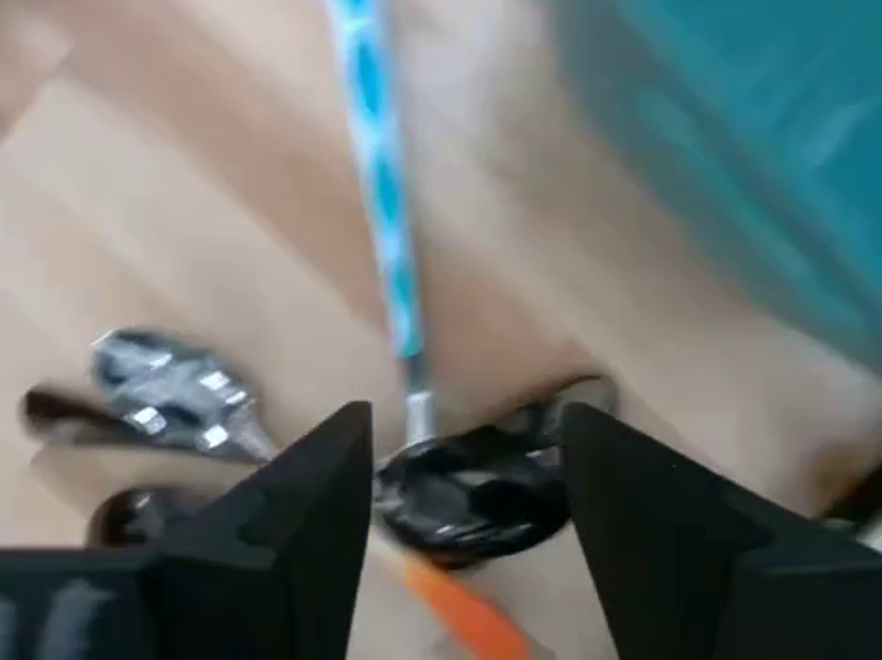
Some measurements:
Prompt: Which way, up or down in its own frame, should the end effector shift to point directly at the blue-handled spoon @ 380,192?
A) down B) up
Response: B) up

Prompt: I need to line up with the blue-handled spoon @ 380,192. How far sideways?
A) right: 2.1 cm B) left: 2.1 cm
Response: B) left: 2.1 cm

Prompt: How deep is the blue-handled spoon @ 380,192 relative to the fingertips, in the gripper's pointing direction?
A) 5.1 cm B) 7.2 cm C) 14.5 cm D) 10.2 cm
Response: D) 10.2 cm

